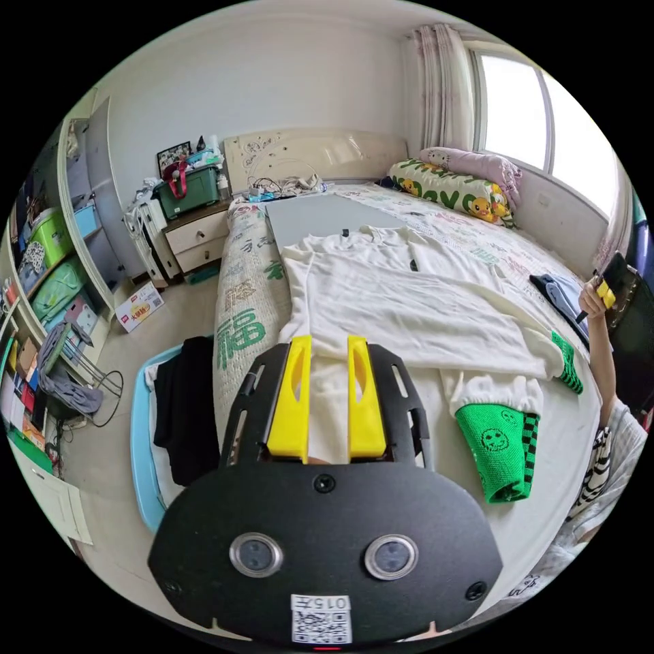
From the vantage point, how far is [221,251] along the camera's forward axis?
1839 mm

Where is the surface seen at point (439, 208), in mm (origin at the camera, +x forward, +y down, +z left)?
(1317, -1101, -981)

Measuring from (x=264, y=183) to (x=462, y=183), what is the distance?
2.058 m

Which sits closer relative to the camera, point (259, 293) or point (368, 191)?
point (259, 293)

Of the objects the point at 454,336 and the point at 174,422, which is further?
the point at 174,422

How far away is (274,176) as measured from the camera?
1.960 meters

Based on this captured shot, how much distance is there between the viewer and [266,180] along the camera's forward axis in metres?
1.645

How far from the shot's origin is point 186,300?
1.720 metres

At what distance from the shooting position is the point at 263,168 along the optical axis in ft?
6.035

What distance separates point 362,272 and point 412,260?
19.9 centimetres

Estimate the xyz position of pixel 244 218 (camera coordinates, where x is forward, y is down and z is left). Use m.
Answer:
(1.188, -0.850, 0.632)

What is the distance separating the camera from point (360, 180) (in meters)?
2.366

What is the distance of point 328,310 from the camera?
409 millimetres

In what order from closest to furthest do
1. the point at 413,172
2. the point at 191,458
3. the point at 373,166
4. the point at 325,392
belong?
1. the point at 325,392
2. the point at 191,458
3. the point at 413,172
4. the point at 373,166

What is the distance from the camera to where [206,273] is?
6.264 feet

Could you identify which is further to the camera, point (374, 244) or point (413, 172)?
point (413, 172)

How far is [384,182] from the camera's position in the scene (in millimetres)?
2065

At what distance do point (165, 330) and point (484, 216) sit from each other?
324.4cm

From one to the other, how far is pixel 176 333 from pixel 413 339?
1887mm

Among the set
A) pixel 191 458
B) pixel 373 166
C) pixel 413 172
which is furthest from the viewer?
pixel 373 166

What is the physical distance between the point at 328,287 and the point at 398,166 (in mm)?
2572

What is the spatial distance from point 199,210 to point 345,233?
2086 millimetres

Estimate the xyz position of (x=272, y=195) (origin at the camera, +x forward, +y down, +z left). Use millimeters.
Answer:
(1616, -1416, 579)
